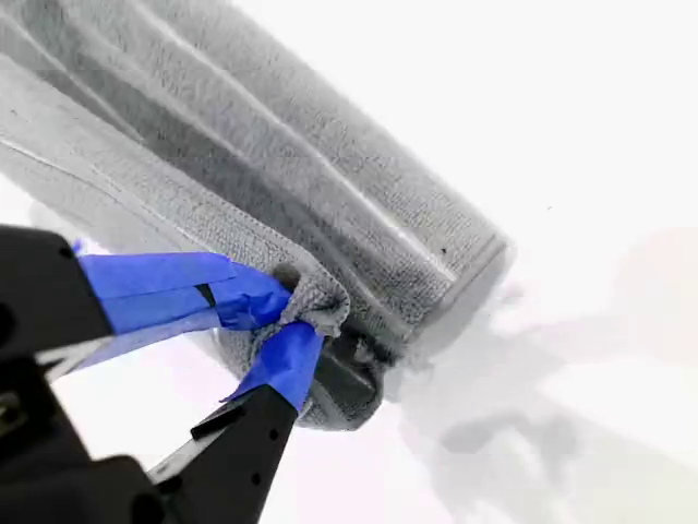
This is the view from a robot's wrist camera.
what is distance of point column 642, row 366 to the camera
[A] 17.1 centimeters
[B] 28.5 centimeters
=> A
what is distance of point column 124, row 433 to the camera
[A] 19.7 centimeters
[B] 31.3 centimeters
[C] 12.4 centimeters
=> B
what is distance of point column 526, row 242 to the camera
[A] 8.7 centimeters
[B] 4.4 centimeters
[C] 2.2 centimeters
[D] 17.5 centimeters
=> D
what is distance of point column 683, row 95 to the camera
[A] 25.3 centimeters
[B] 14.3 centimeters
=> B
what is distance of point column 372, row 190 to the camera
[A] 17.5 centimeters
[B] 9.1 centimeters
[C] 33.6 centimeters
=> A
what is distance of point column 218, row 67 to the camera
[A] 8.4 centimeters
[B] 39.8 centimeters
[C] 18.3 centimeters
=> C
